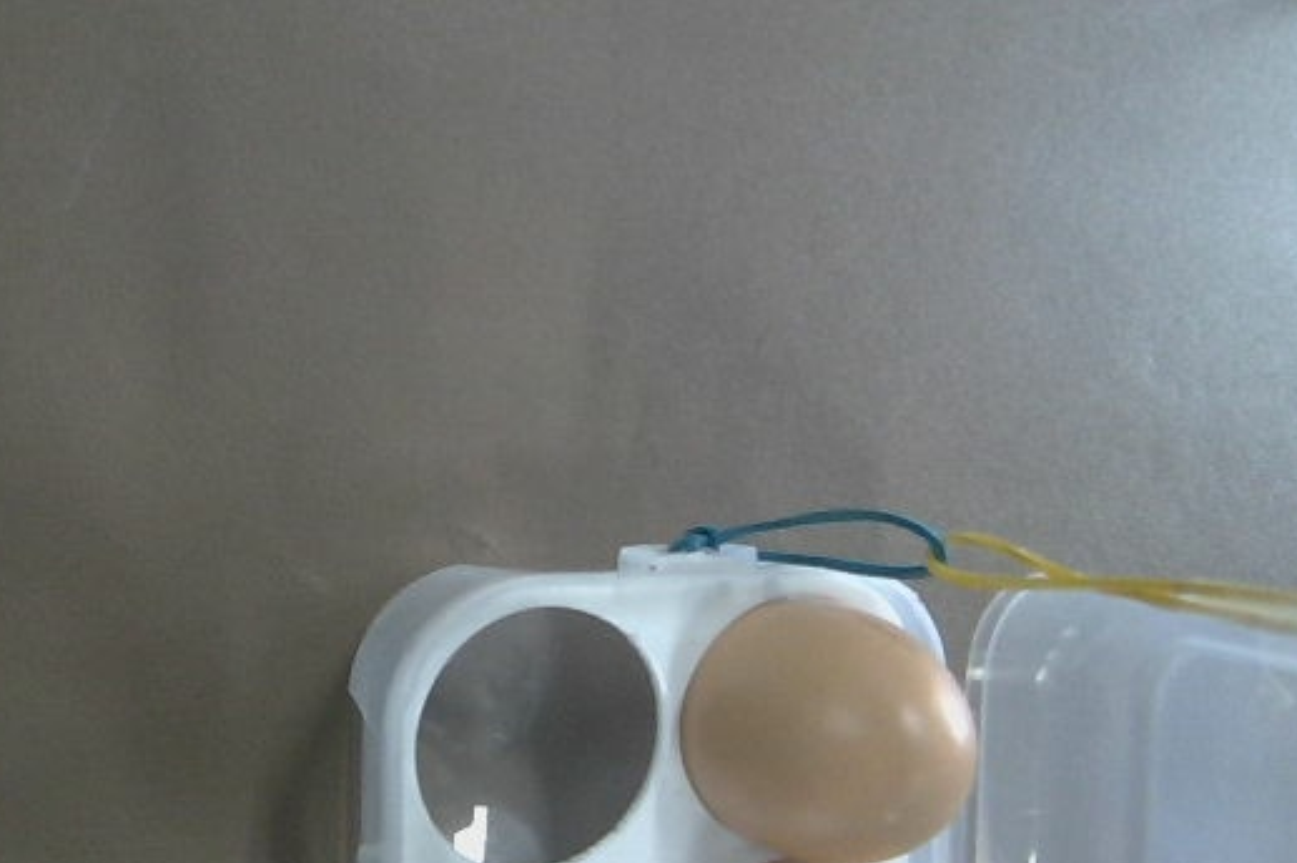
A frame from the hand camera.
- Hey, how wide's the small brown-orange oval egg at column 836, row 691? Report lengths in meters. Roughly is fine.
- 0.04 meters wide.
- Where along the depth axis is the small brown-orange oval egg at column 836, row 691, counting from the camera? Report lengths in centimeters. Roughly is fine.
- Approximately 18 centimeters.
